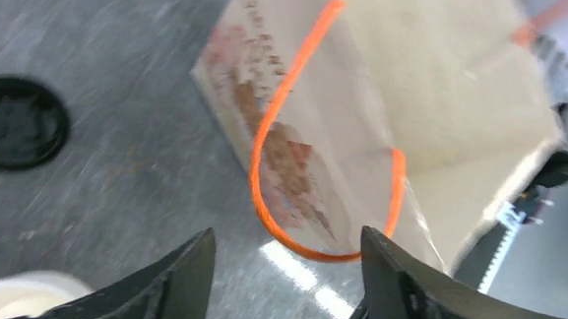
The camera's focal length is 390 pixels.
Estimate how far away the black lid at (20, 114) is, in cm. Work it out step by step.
Physical size ≈ 8.5 cm
Edges: (20, 78), (20, 168)
Size in the image = 168 − 78 = 90 px
Distance from the camera = focal length × physical size ÷ size in the image = 390 × 8.5 ÷ 90 = 36.8 cm
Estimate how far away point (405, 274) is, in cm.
9.7
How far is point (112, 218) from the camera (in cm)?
38.1
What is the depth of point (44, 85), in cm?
35.9
